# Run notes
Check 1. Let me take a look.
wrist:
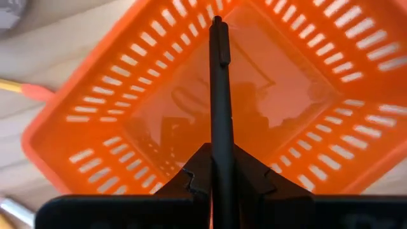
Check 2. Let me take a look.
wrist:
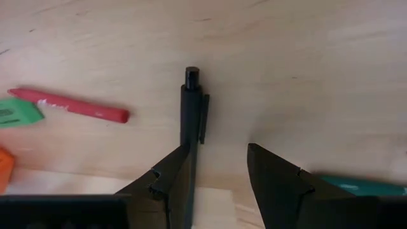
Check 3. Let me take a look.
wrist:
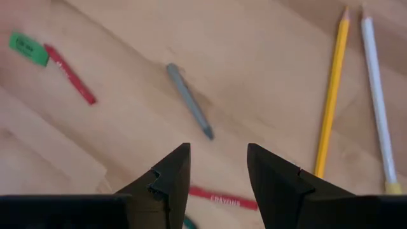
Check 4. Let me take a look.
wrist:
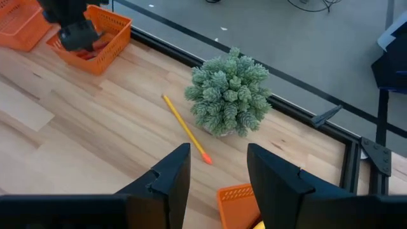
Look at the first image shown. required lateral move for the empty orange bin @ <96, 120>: Left.
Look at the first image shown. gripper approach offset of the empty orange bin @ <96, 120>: 0.016 metres.
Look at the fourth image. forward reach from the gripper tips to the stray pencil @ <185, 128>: 0.276 metres.
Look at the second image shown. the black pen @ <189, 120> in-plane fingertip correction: 0.017 metres to the left, 0.016 metres up.
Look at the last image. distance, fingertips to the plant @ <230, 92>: 0.205 metres.
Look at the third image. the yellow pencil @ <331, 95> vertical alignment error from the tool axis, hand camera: 0.007 metres up.
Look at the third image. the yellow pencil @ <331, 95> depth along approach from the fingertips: 0.085 metres.
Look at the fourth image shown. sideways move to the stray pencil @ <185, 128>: 0.042 metres to the left.
